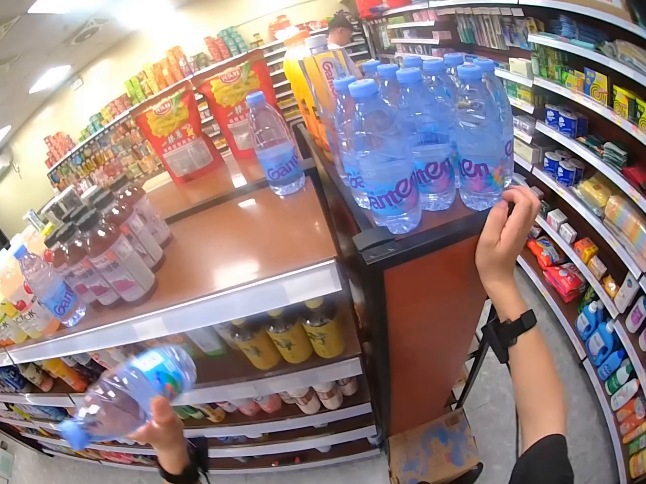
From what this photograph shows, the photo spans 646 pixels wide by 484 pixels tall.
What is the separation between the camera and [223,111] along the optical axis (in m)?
0.671

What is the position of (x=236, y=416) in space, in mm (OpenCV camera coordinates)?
(-251, 547, 771)

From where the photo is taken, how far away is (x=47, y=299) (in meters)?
0.354

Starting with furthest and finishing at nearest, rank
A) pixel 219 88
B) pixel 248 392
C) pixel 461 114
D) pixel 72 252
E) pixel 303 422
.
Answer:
pixel 303 422
pixel 219 88
pixel 248 392
pixel 72 252
pixel 461 114

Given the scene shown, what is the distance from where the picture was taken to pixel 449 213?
1.280 feet

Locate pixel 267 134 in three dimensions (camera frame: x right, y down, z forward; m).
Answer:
(-0.089, -0.185, 0.474)

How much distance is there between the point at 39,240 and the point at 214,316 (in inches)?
19.48

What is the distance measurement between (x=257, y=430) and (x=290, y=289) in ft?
2.645

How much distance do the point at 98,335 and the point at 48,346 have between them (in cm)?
18.7

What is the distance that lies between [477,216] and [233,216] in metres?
0.636

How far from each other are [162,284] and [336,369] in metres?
0.599

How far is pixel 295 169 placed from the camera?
520 mm

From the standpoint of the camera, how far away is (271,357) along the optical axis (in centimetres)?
53.8

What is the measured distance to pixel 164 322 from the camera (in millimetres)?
381

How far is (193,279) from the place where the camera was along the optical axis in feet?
2.662

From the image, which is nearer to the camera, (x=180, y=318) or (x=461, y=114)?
(x=461, y=114)

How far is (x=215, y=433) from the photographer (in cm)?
83.9

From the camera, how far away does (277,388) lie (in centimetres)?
54.9

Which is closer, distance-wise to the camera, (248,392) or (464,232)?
(464,232)

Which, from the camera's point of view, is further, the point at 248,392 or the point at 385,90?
the point at 248,392

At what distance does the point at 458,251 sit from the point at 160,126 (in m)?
0.745

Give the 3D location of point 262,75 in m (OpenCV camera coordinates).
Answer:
(-0.131, -0.424, 0.647)

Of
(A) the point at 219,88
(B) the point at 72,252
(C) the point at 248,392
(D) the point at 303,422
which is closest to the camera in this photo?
(B) the point at 72,252
